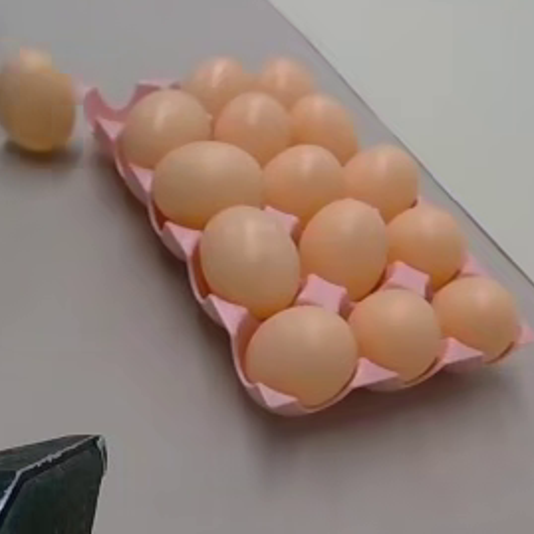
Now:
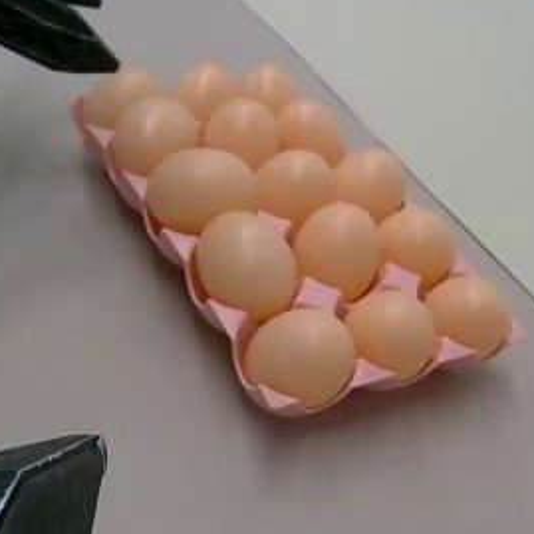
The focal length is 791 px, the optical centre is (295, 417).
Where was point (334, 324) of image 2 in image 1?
[336, 322]
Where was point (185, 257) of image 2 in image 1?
[188, 251]
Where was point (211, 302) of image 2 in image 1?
[212, 298]
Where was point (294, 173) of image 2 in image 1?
[303, 168]
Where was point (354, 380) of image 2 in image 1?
[355, 379]
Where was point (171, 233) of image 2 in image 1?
[175, 227]
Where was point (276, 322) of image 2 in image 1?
[277, 319]
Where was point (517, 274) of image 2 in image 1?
[529, 275]
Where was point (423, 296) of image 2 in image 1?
[431, 296]
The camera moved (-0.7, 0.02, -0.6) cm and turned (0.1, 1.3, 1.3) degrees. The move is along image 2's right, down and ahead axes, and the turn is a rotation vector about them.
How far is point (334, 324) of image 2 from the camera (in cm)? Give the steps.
Match in image 1: (336, 322)
Lens distortion: small
With the camera's turn undone = (336, 322) rotated by (-0.1, -1.3, -1.3) degrees = (316, 323)
Shift in x = 316 - 334 = -18 px
Pixels from centre = 316 - 295 = 21 px
Depth = (focal length * move right - pixels from centre * move ahead) / shift = (791 * (-0.7) - 21 * (-0.6)) / (-18) = (-553.7 - (-12.6)) / (-18) = -541.1 / (-18) = 30.1 cm
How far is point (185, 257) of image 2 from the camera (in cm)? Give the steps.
Match in image 1: (188, 251)
Lens distortion: small
With the camera's turn undone = (188, 251) rotated by (-0.1, -1.3, -1.3) degrees = (166, 255)
Shift in x = 166 - 185 = -19 px
Pixels from centre = 166 - 295 = -129 px
Depth = (focal length * move right - pixels from centre * move ahead) / shift = (791 * (-0.7) - (-129) * (-0.6)) / (-19) = (-553.7 - 77.4) / (-19) = -631.1 / (-19) = 33.2 cm
